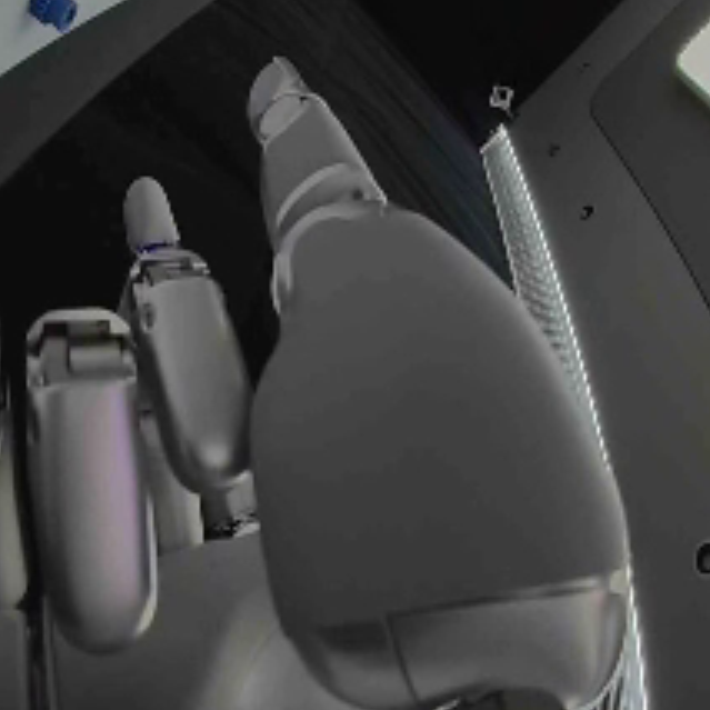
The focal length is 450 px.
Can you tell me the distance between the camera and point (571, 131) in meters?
2.482

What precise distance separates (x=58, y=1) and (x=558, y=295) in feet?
7.693

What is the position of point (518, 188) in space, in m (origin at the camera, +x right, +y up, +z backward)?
(1.013, 0.776, -2.596)

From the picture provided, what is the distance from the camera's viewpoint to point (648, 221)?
1941 mm

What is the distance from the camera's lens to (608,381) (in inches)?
72.48

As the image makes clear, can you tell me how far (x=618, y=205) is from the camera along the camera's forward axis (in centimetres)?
209.3

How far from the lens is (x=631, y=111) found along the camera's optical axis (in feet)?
7.233

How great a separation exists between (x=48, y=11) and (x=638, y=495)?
198.7 cm

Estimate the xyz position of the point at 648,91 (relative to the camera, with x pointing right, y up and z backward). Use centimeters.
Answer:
(174.7, 111.9, -215.8)

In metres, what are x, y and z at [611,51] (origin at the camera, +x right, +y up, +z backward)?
(1.741, 1.479, -2.443)

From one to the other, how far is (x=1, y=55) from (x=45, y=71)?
0.310ft

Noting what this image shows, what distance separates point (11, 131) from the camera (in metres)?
0.235

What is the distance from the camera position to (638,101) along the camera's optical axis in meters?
2.189

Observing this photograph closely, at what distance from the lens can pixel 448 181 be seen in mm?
2340

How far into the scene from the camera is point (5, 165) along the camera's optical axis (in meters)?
0.253
